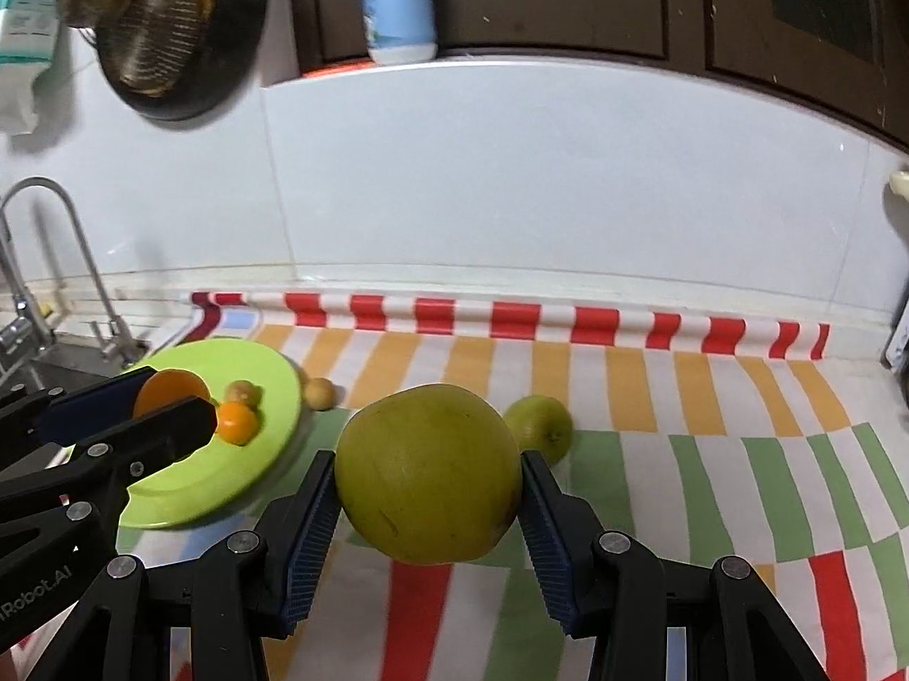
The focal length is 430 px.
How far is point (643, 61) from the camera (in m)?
0.301
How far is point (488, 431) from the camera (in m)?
0.102
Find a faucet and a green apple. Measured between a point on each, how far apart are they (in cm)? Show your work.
Faucet: pixel (120, 344), depth ≈ 42.4 cm
Green apple: pixel (540, 423), depth ≈ 26.4 cm
Gap across the image ≈ 44.5 cm
Depth gap = 42.4 − 26.4 = 16.0 cm
Straight-line distance = √(gap across the image² + depth gap²) = √(44.5² + 16.0²) = 47.3 cm
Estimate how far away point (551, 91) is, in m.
0.289
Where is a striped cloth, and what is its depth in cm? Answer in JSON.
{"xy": [412, 669], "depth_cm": 17.4}
